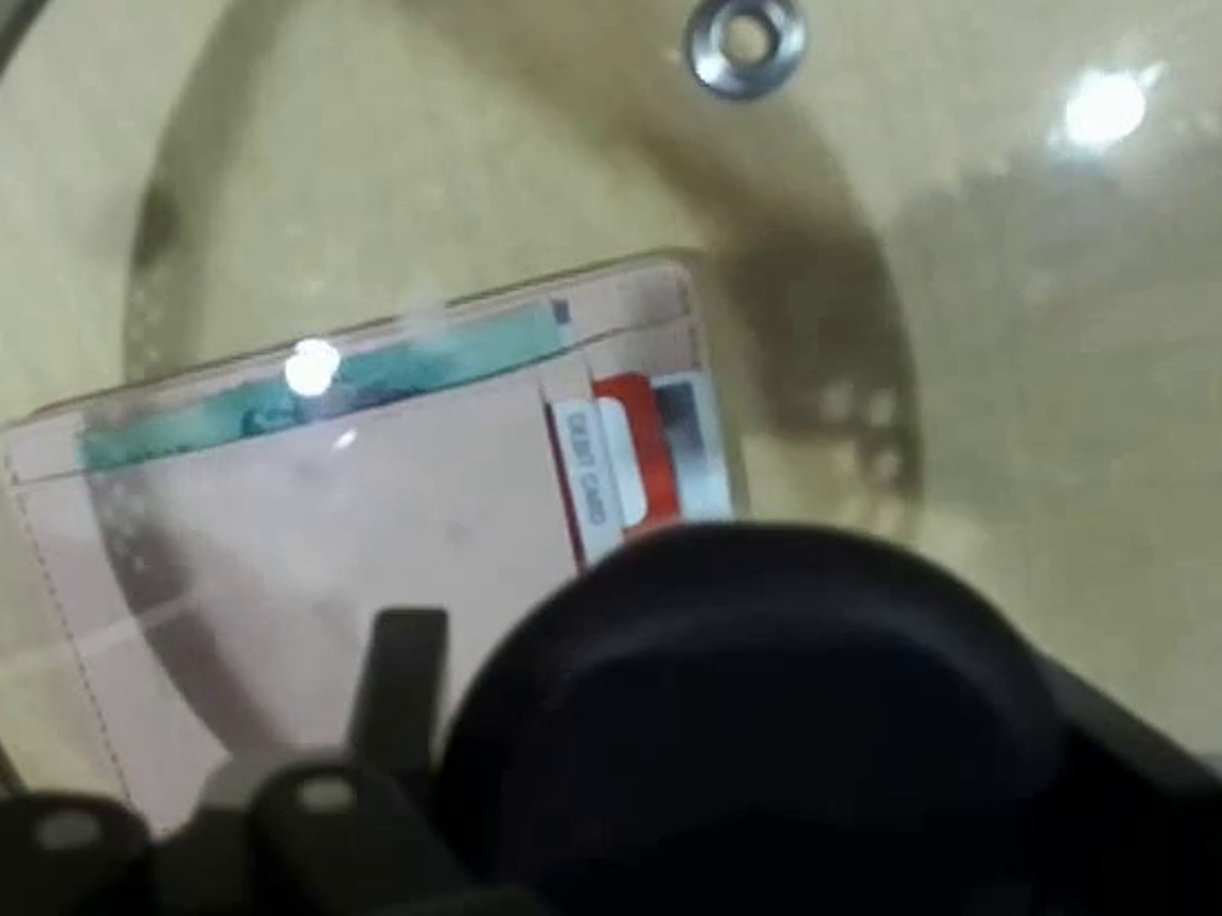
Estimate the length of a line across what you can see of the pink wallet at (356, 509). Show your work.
Actual size ≈ 11.3 cm
Edges: (59, 636), (706, 362)
Apparent size = √((706 − 59)² + (636 − 362)²) = 703 px
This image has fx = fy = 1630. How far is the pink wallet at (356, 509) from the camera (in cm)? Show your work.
Distance = focal length × actual size / apparent size = 1630 × 11.3 / 703 = 26.2 cm
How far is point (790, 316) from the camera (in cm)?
26.2
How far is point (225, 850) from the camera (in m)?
0.125
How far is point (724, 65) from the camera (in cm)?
24.8
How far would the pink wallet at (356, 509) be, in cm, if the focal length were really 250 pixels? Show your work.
Distance = focal length × actual size / apparent size = 250 × 11.3 / 703 = 4.0 cm
